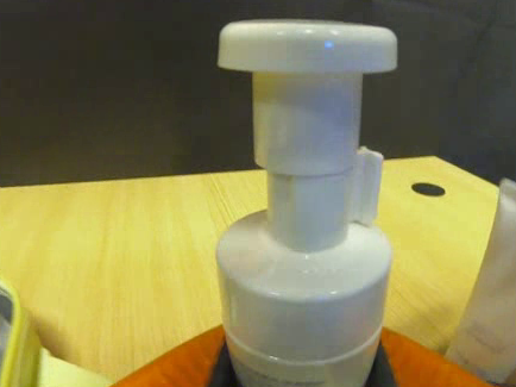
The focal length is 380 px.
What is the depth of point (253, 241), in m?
0.097
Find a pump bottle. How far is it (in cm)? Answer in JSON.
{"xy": [302, 255], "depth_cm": 9.3}
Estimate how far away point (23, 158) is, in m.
0.444
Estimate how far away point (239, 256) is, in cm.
9.4
